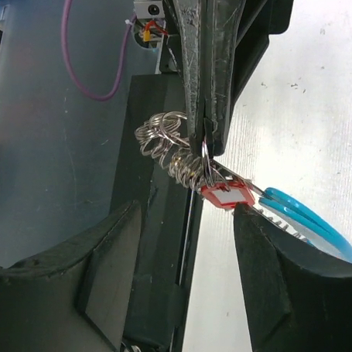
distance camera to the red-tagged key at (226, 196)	0.132 metres
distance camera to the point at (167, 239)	0.455 metres
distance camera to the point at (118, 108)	0.529 metres
